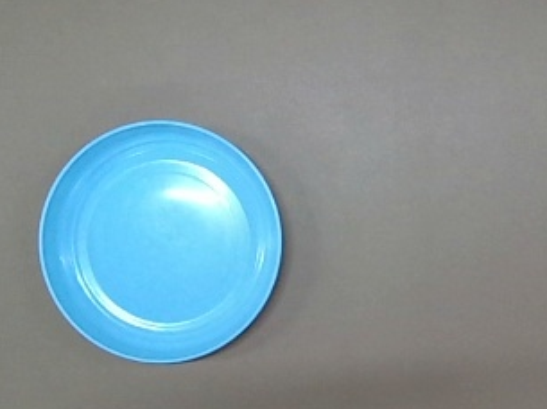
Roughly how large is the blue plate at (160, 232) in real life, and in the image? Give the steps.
True span ≈ 19.9 cm
Edge pixels: (160, 121), (160, 363)
Span in the image = 363 − 121 = 242 px
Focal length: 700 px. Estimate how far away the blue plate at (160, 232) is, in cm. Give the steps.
Depth = focal length × true span ÷ span in the image = 700 × 19.9 ÷ 242 = 57.6 cm
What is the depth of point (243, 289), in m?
0.579
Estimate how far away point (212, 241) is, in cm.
58.1
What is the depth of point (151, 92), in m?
0.588
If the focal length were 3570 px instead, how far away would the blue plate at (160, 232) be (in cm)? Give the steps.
Depth = focal length × true span ÷ span in the image = 3570 × 19.9 ÷ 242 = 293.6 cm
